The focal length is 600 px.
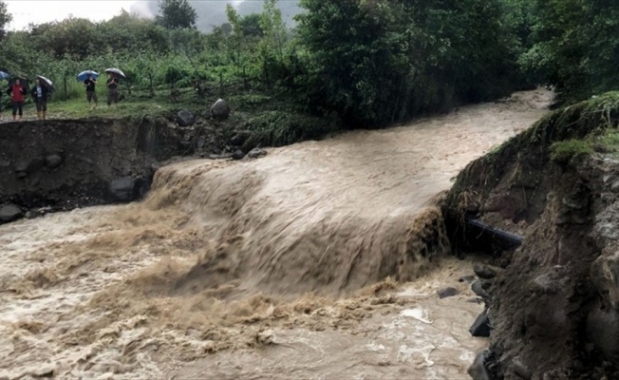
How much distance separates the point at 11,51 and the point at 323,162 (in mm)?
12491

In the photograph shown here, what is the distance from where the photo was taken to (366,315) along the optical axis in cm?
702

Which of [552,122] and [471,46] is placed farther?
[471,46]

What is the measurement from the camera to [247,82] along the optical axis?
17844 mm

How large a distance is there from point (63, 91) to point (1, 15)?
924 cm

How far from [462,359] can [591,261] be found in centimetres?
165

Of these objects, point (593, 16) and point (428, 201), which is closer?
point (428, 201)

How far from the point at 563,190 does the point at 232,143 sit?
10835 millimetres

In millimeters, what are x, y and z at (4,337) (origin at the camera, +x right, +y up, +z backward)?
(-3943, -1907, -7777)

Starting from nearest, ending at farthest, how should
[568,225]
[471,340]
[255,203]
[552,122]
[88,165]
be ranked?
[568,225] < [471,340] < [552,122] < [255,203] < [88,165]

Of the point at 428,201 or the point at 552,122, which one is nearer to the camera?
the point at 552,122

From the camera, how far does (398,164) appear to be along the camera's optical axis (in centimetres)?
1154

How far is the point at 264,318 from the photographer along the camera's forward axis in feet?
24.5

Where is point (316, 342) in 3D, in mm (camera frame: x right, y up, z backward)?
(78, -1666, -6582)

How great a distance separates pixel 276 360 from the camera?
6363 millimetres

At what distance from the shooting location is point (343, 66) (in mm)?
15039

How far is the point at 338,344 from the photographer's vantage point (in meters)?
6.45

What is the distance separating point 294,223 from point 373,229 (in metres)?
1.48

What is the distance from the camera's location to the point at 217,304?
823 centimetres

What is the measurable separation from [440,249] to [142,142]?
30.7ft

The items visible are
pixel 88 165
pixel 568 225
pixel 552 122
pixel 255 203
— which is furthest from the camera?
pixel 88 165

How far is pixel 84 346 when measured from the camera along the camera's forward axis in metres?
7.35

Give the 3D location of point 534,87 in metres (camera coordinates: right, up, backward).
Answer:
(7.06, 3.19, -18.84)
